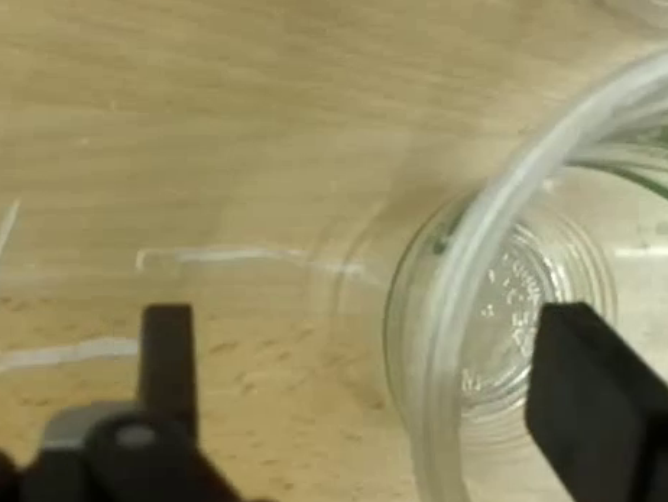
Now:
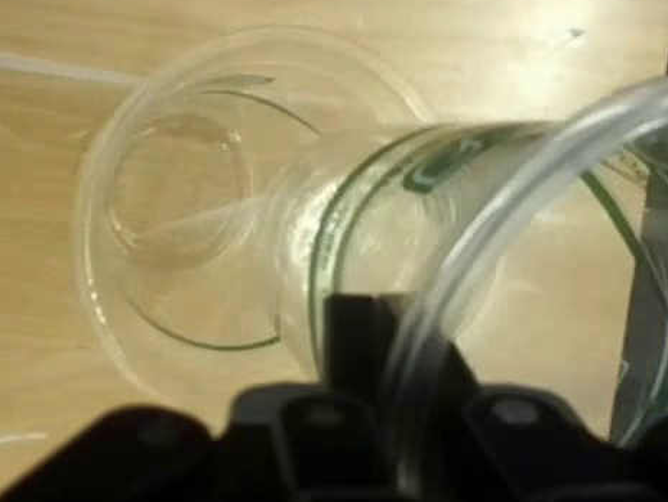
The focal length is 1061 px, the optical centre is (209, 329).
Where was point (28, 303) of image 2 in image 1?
[460, 58]
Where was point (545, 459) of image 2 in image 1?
on the gripper
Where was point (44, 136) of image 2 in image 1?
out of view
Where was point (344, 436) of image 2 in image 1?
on the gripper
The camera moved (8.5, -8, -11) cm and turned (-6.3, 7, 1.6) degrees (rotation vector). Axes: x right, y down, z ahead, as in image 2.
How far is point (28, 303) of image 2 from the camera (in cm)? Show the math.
Match in image 1: (460, 58)
Lens distortion: small
Corrected for the turn = (460, 58) rotated by (6.3, -7, -1.6) degrees = (323, -69)
Disparity in y = -69 - 303 = -372 px
Pixels from centre = -69 - 329 = -398 px
Depth = (focal length · move down - pixels from centre · move ahead) / disparity = (1061 · (-8) - (-398) · (-11)) / (-372) = (-8488 - 4378) / (-372) = -12866 / (-372) = 34.6 cm
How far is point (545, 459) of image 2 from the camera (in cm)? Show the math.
Match in image 1: it moves with the camera, so can't triangulate
Depth ≈ 11.8 cm
